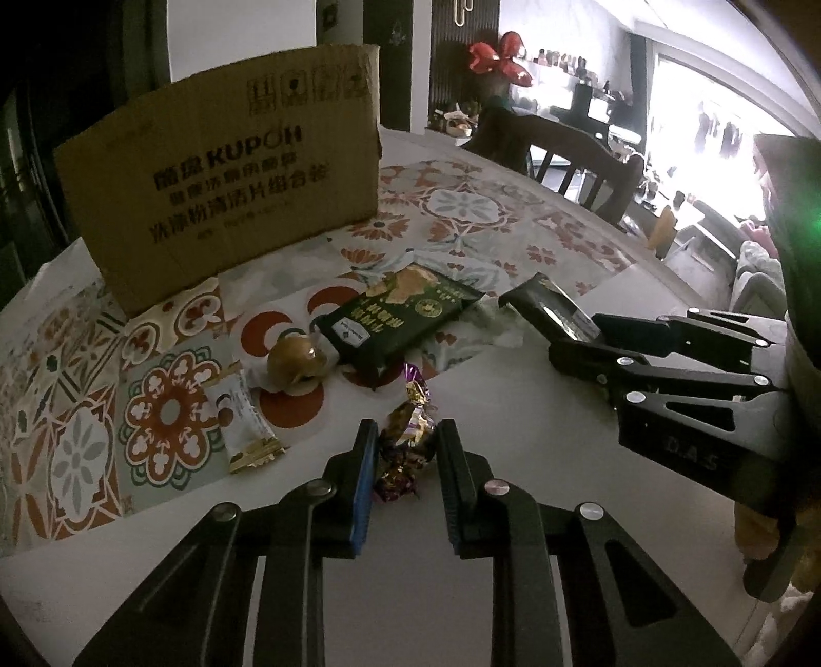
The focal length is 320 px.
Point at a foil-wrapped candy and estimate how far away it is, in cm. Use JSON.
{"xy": [406, 445], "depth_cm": 10.5}
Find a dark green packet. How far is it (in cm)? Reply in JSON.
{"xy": [372, 330], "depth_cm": 15.0}
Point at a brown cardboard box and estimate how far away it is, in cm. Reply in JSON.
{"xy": [226, 165], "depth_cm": 15.2}
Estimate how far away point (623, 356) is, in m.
0.108
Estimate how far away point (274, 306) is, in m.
0.182
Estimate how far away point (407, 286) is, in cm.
17.3
